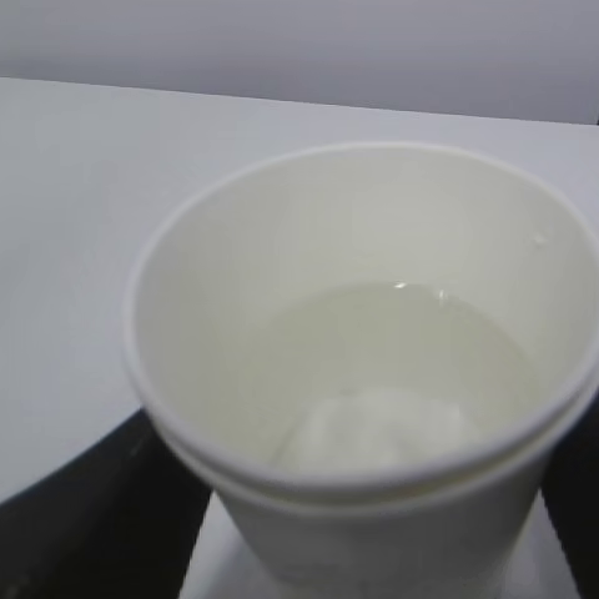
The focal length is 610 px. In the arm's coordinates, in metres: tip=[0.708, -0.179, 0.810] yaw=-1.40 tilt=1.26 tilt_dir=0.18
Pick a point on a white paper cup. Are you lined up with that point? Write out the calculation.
White paper cup: at (308, 224)
Going straight down, the gripper lands at: (379, 524)
Error right in the picture: about -0.014 m
Error up in the picture: about 0.027 m
Picture right, in the arm's axes = (cos(yaw), sin(yaw)) = (cos(-1.40), sin(-1.40)) = (0.170, -0.985)
Picture up, in the arm's axes = (-sin(yaw), cos(yaw)) = (0.985, 0.170)
Move = error right * picture right + error up * picture up = -0.014 * (0.170, -0.985) + 0.027 * (0.985, 0.170) = (0.024, 0.018) m
New position = tip + move = (0.708, -0.179) + (0.024, 0.018) = (0.732, -0.161) m
Distance to move = sqrt(0.024^2 + 0.018^2) = 0.030 m
Lined up (within 0.02 m)? 0.030 >= 0.02, so no
